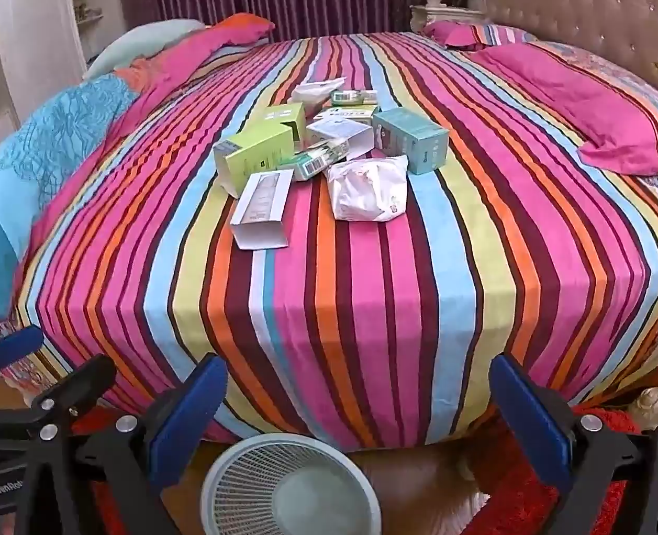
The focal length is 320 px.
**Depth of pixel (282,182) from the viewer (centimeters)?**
30.0 cm

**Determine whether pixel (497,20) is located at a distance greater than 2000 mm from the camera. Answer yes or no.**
no

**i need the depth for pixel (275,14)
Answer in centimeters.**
218.5 cm

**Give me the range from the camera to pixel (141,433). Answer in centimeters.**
6.7 cm

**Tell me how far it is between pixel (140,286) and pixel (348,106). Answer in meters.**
0.374 m

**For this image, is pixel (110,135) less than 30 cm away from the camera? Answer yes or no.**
no

